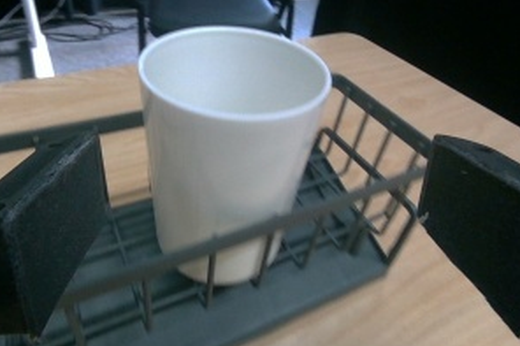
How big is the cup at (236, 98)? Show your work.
True span ≈ 8.7 cm
Edges: (229, 27), (250, 224)
Span in the image = sqrt((250 - 229)^2 + (224 - 27)^2) = 198 px
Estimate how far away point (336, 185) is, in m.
0.264
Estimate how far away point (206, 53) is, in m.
0.174
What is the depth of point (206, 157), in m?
0.130
